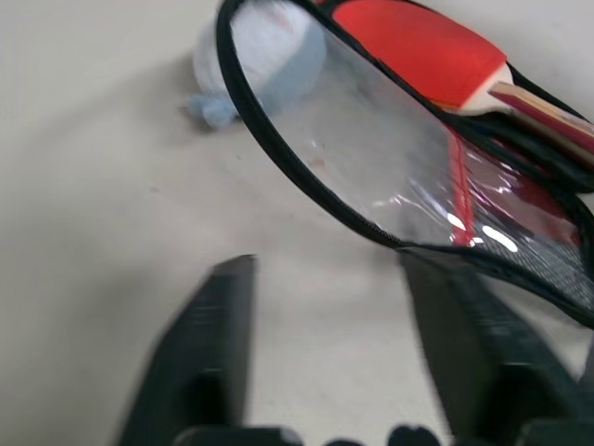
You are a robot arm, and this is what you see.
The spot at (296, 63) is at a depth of 21.5 centimetres.
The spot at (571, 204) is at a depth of 26.1 centimetres.
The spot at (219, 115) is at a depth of 21.9 centimetres.
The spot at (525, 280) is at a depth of 20.9 centimetres.
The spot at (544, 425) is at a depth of 5.7 centimetres.
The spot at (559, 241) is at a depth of 24.2 centimetres.
